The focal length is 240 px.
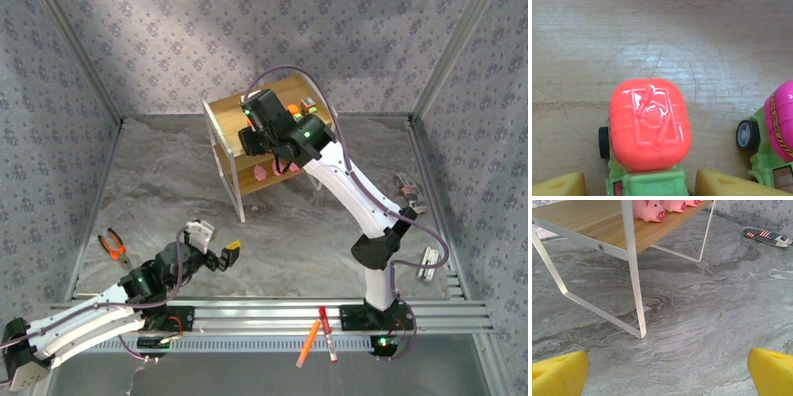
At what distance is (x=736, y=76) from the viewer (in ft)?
0.412

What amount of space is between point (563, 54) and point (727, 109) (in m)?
0.086

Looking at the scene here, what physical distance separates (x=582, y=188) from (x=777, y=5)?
14.6 centimetres

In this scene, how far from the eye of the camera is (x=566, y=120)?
0.105m

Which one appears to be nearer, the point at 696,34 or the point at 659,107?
the point at 659,107

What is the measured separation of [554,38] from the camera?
120 millimetres

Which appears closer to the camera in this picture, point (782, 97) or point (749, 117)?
point (782, 97)

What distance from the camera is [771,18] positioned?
0.472 feet

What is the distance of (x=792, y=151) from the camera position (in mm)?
84

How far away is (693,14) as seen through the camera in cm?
13.8

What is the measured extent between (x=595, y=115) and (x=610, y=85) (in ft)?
0.053

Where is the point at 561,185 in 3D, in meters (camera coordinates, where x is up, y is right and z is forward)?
(-0.029, -0.033, 0.077)

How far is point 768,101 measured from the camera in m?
0.098

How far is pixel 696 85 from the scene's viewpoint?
12.1cm

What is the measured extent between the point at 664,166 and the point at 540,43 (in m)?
0.092

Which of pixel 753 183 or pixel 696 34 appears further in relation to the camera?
pixel 696 34

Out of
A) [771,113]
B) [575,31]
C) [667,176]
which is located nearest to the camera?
[667,176]

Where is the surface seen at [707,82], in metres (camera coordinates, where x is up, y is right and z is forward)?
(0.008, 0.022, 0.122)

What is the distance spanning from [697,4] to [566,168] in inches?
4.41

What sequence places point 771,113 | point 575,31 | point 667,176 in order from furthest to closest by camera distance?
1. point 575,31
2. point 771,113
3. point 667,176

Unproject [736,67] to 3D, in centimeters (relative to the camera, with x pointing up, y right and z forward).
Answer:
(1.6, 3.8, 12.8)

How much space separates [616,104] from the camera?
0.075 metres

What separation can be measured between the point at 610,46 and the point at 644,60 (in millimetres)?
20
